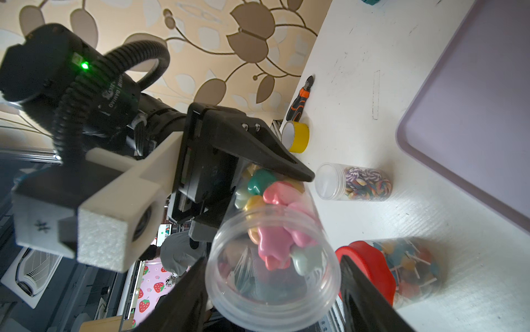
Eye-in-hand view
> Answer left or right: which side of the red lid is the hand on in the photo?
left
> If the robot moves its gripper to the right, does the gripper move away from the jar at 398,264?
nope
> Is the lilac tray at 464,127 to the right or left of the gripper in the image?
right
